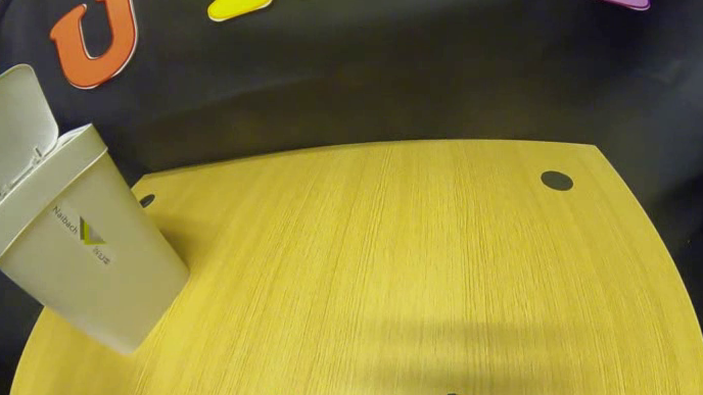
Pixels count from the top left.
how far away is the wooden table at <426, 289> from the camera in this shot
approx. 340 mm
Nearer to camera: pixel <549, 334>, or pixel <100, 363>?
pixel <549, 334>
Of pixel <449, 176> and pixel <609, 293>, which is a longer way from the camera?
pixel <449, 176>
Could you estimate how far pixel <497, 343> is from the camera?
approx. 265 mm
I want to know how far pixel <86, 291> is from the camera.
approx. 278 mm
Judge whether pixel <629, 299> lies more than 150 mm away from the camera.
yes
